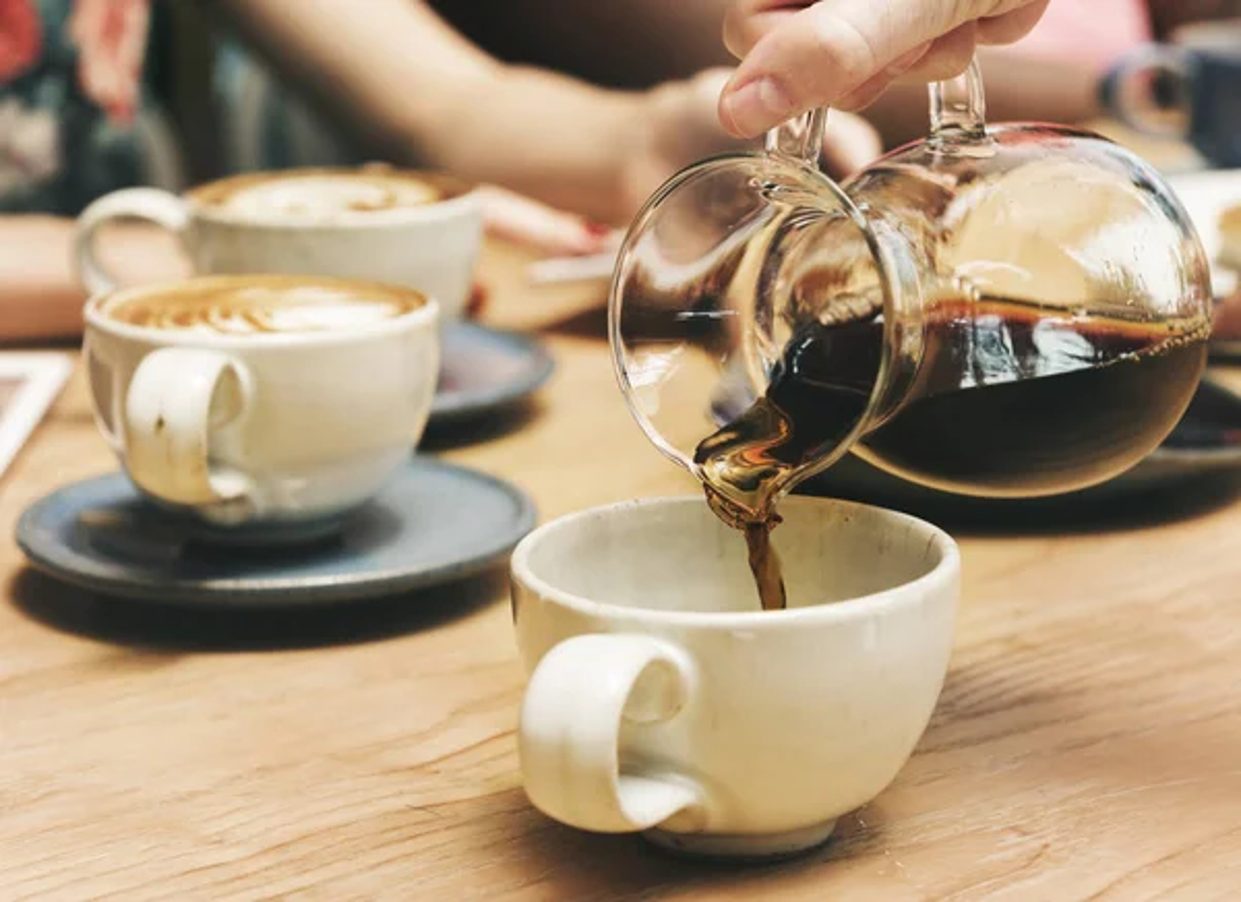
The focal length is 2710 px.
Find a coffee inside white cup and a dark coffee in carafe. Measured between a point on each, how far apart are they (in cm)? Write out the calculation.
Coffee inside white cup: pixel (261, 305), depth ≈ 72.5 cm
Dark coffee in carafe: pixel (960, 406), depth ≈ 62.4 cm
Offset in the image plane ≈ 17.7 cm
Depth offset = 72.5 - 62.4 = 10.1 cm
Total distance = √(offset in the image plane² + depth offset²) = √(17.7² + 10.1²) = 20.4 cm
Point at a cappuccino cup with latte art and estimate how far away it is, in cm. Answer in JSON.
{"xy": [311, 228], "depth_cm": 86.0}
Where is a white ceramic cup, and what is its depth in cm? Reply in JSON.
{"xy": [724, 671], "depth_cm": 54.4}
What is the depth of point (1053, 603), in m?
0.710
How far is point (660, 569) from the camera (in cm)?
61.5
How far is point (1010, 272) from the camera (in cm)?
62.9
